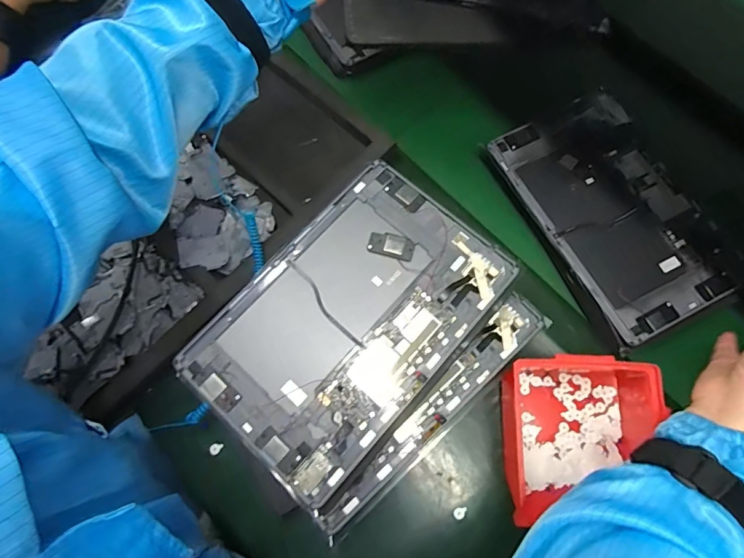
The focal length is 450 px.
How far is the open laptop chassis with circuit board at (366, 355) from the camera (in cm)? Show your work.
Opposite edges: (241, 440), (462, 221)
True size ~ 26.3 cm
Size in pixels = sqrt((462 - 241)**2 + (440 - 221)**2) = 311 px
Depth = focal length * true size / size in pixels = 450 * 26.3 / 311 = 38.1 cm
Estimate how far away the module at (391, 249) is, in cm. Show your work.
Opposite edges: (368, 239), (414, 251)
True size ~ 4.2 cm
Size in pixels = sqrt((414 - 368)**2 + (251 - 239)**2) = 48 px
Depth = focal length * true size / size in pixels = 450 * 4.2 / 48 = 39.4 cm
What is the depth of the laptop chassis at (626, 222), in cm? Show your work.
Opposite edges: (541, 118), (669, 329)
True size ~ 25.9 cm
Size in pixels = sqrt((669 - 541)**2 + (329 - 118)**2) = 247 px
Depth = focal length * true size / size in pixels = 450 * 25.9 / 247 = 47.2 cm
